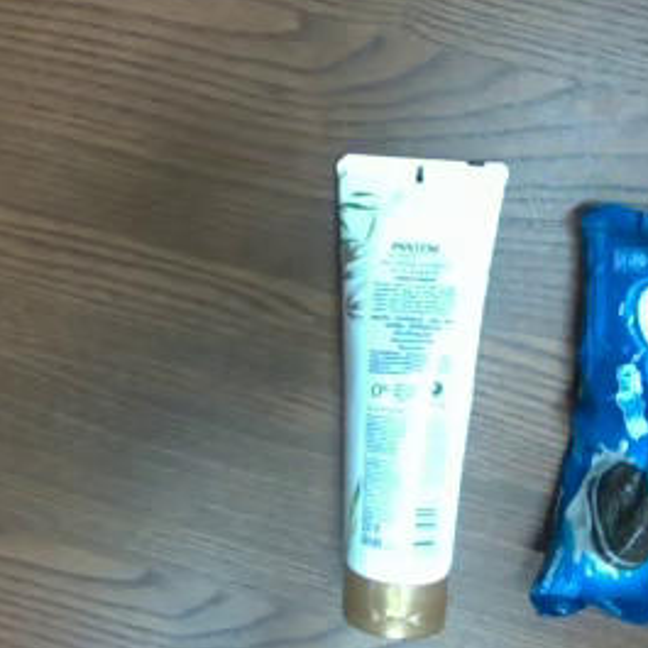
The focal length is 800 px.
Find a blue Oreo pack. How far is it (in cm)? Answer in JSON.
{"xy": [646, 250], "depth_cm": 34.5}
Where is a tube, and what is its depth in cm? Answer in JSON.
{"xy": [419, 204], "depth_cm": 36.3}
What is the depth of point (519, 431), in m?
0.384
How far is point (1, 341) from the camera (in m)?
0.400
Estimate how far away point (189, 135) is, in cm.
38.1
